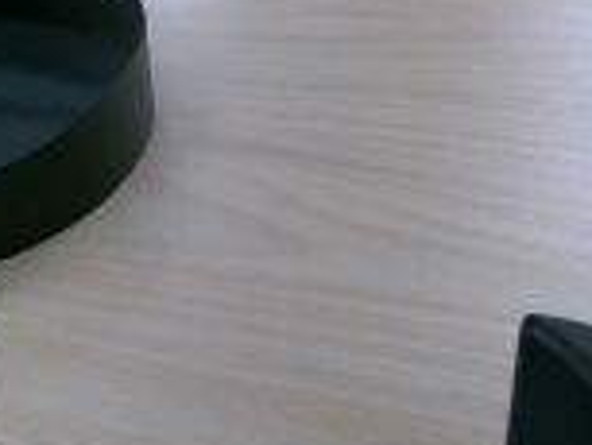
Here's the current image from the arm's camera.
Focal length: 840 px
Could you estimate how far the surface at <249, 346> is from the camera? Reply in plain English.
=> The camera sees the surface at <249, 346> at a depth of 0.209 metres.
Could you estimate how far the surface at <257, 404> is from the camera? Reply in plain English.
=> The camera sees the surface at <257, 404> at a depth of 0.196 metres.
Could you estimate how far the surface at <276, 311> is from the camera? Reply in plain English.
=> The camera sees the surface at <276, 311> at a depth of 0.218 metres.
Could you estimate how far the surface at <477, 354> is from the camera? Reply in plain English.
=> The camera sees the surface at <477, 354> at a depth of 0.209 metres.
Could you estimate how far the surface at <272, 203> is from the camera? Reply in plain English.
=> The camera sees the surface at <272, 203> at a depth of 0.252 metres.
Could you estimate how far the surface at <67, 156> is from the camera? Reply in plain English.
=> The camera sees the surface at <67, 156> at a depth of 0.231 metres.
